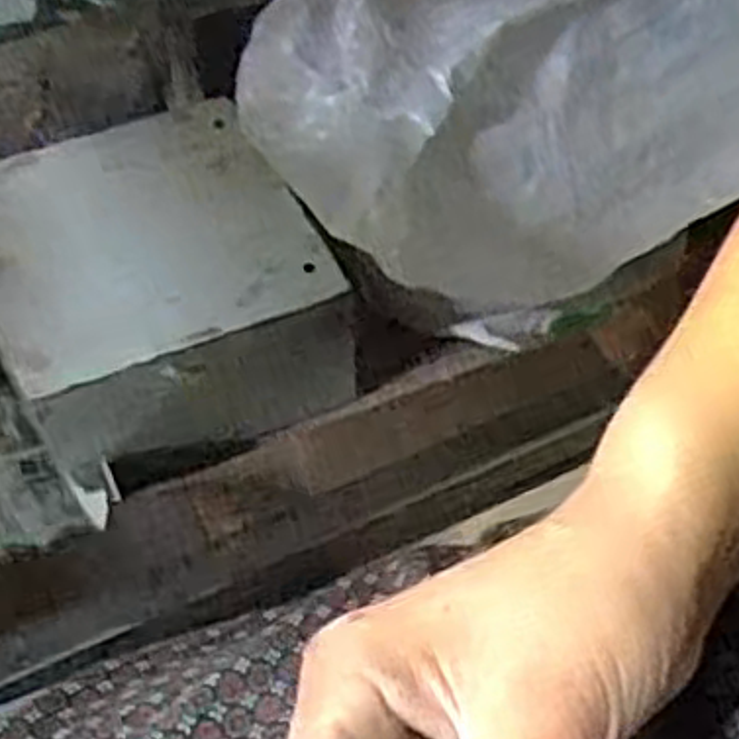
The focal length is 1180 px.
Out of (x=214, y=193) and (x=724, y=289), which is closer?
(x=724, y=289)

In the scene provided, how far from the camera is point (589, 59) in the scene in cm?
80.4

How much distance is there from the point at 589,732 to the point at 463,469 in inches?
24.93

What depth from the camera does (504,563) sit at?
0.871 ft

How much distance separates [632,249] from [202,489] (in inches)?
14.24

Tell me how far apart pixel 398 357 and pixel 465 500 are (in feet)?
0.824

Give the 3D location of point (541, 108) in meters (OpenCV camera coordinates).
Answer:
(0.115, -0.174, 0.794)

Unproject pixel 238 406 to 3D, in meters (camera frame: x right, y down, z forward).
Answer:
(-0.115, 0.033, 1.030)

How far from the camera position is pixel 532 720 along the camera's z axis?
0.233 m

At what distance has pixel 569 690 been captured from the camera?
0.235 meters

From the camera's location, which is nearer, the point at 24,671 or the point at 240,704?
the point at 240,704

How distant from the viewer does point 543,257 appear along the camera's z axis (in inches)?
32.13

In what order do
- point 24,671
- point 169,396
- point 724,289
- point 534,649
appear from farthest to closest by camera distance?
1. point 169,396
2. point 24,671
3. point 724,289
4. point 534,649

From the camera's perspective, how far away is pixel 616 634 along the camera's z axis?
245mm

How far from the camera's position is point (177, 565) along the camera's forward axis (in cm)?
82.7

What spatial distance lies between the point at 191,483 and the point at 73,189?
324 mm

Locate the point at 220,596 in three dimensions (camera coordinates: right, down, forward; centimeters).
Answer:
(-10.4, 15.8, 81.7)

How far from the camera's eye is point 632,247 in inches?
33.42

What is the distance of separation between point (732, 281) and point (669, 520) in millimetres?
95

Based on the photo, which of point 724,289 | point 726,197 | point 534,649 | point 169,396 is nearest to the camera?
point 534,649

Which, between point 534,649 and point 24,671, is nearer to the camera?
point 534,649

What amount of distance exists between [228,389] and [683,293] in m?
0.418

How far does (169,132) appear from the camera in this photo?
1.096m
